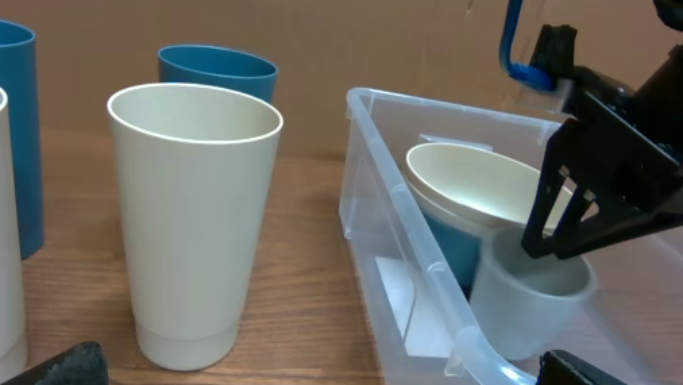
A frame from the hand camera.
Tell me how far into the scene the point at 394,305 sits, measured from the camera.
about 11 inches
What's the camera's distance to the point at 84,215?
about 16 inches
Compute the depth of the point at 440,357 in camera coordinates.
about 8 inches
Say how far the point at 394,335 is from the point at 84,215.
about 12 inches
